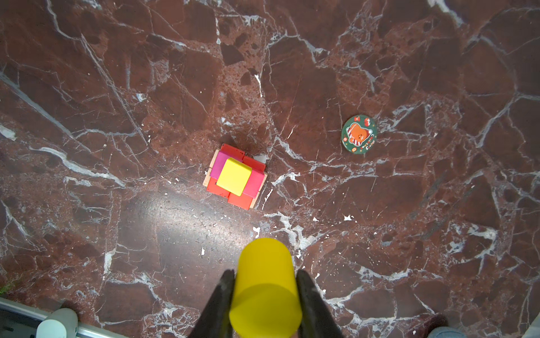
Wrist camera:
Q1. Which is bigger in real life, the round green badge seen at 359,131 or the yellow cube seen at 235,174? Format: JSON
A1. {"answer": "round green badge"}

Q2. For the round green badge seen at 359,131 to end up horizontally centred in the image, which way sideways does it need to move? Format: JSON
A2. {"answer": "left"}

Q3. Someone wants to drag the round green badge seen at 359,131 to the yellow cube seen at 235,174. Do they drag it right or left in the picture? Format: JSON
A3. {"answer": "left"}

